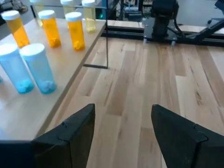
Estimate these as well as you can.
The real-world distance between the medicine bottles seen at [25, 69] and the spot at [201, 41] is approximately 60 cm.
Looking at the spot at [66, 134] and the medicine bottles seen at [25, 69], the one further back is the medicine bottles seen at [25, 69].
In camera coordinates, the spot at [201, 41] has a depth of 56 cm.
